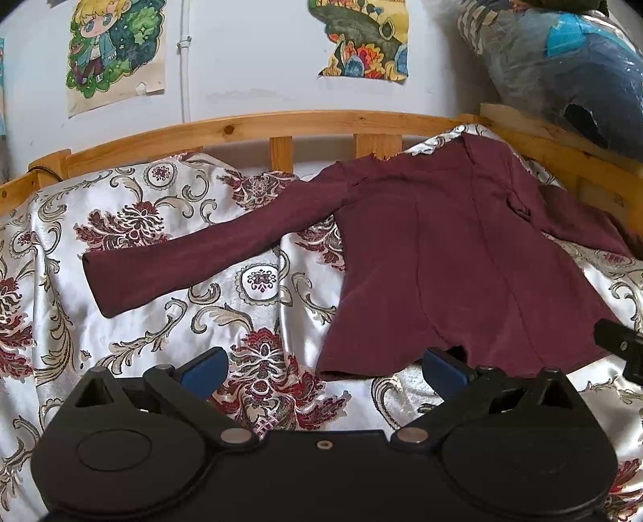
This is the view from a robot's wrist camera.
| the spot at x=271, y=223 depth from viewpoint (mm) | 443 |
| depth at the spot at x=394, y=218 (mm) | 459 |
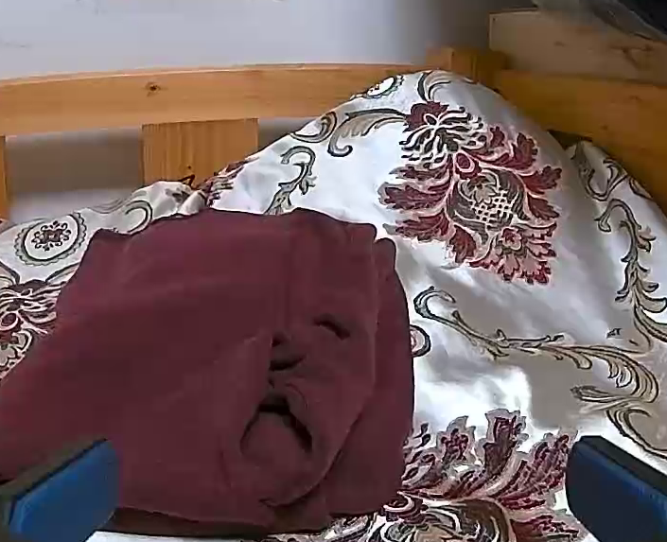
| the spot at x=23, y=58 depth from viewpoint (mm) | 698 |
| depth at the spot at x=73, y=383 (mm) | 359 |
